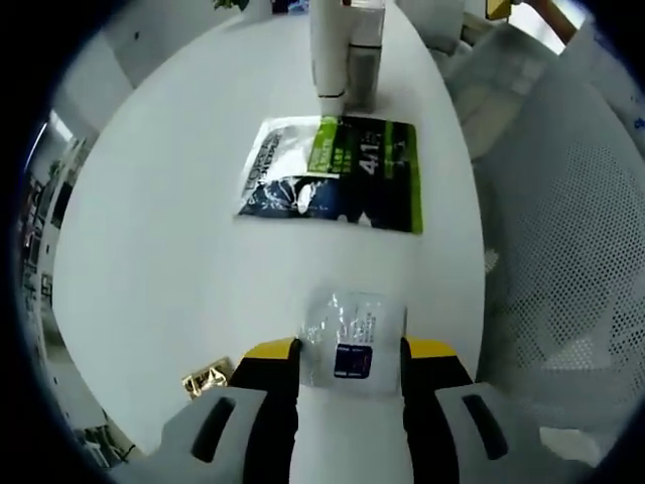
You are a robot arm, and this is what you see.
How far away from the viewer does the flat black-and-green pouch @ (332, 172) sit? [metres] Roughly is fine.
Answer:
approximately 0.17 meters
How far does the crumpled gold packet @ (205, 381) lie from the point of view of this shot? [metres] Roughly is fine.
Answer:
approximately 0.12 meters
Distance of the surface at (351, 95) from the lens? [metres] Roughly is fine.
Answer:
approximately 0.17 meters
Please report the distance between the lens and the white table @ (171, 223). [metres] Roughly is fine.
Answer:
approximately 0.16 meters
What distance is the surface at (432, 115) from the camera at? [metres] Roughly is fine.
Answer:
approximately 0.20 meters
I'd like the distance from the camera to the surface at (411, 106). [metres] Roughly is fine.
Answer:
approximately 0.20 meters
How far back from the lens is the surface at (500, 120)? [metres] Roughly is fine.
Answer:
approximately 0.21 meters
